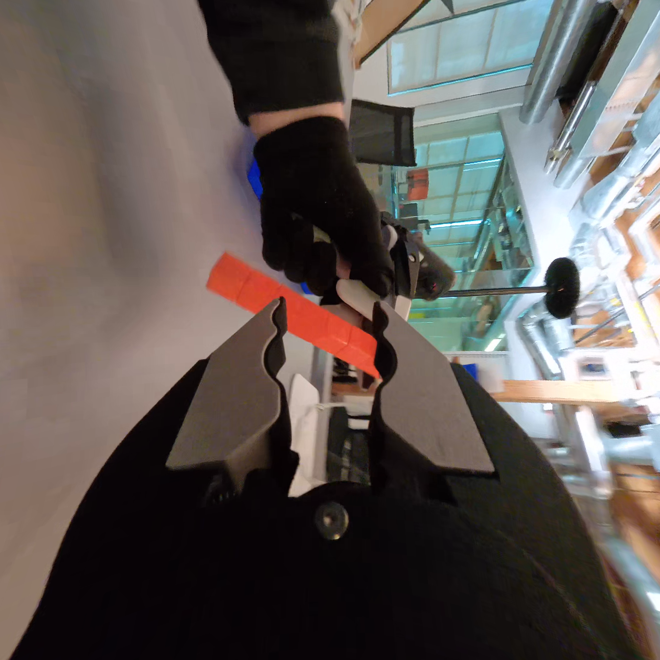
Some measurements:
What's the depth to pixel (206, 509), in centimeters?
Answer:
Along the camera's viewing axis, pixel (206, 509) is 5.1 centimeters out.
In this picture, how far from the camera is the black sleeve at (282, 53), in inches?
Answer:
The distance from the camera to the black sleeve at (282, 53) is 7.4 inches.
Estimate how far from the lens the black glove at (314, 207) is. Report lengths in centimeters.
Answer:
Measured from the camera, the black glove at (314, 207) is 22.1 centimeters away.
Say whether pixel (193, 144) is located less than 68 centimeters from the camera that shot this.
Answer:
yes
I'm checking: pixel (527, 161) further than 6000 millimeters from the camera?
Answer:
no
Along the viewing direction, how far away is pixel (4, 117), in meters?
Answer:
Pixel (4, 117) lies at roughly 0.142 meters from the camera.
